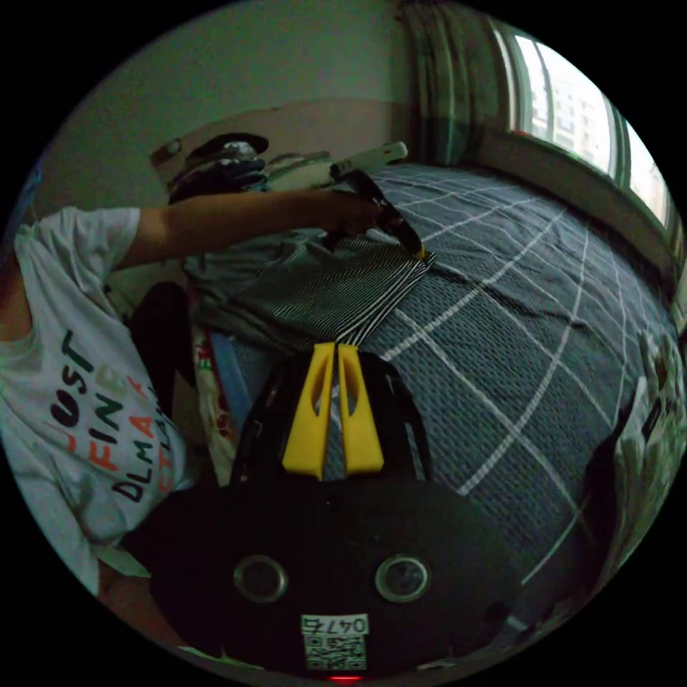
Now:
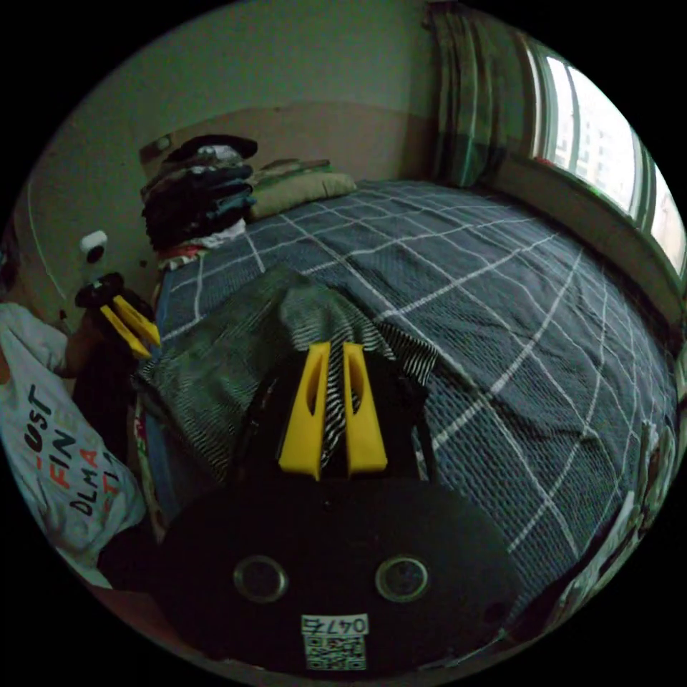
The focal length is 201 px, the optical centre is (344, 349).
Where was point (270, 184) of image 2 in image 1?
[280, 174]
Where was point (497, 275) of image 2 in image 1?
[480, 223]
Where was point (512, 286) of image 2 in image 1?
[493, 229]
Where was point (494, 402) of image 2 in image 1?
[486, 289]
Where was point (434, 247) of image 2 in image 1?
[425, 208]
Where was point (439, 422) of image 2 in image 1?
[448, 299]
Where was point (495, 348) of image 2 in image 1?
[481, 262]
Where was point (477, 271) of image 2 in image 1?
[463, 221]
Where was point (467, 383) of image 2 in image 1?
[463, 278]
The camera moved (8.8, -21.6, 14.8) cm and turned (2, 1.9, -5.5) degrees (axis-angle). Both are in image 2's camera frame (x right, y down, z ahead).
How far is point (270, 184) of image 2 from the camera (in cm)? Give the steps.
In image 1: (280, 174)
Lens distortion: too large to triangulate
Depth by eye ~ 94.5 cm
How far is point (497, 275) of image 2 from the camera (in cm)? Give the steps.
In image 1: (480, 223)
Lens distortion: too large to triangulate
Depth by eye ~ 57.2 cm
